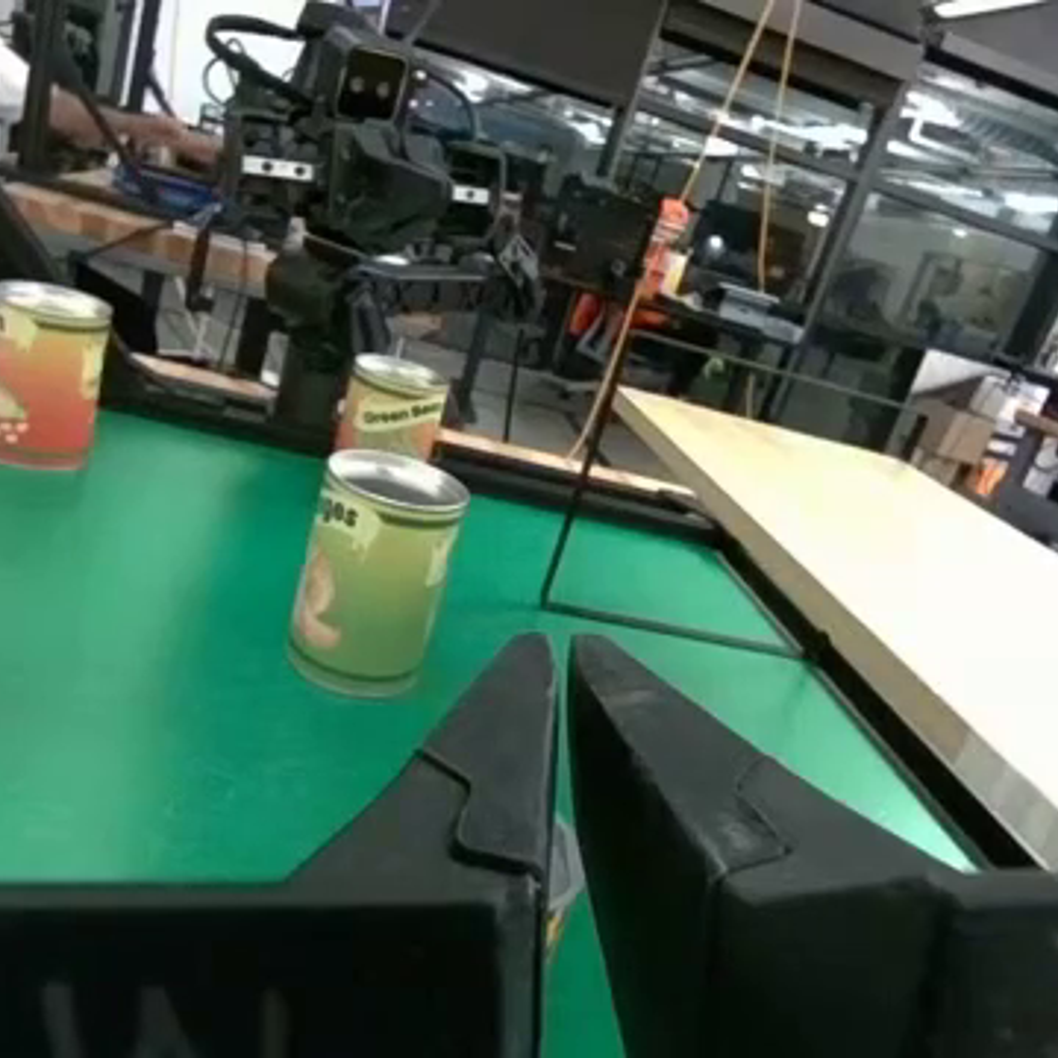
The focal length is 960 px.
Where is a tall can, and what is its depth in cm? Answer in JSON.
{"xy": [45, 342], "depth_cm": 53.7}
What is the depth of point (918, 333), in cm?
517.7
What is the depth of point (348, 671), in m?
0.444
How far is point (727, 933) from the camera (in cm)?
5.8
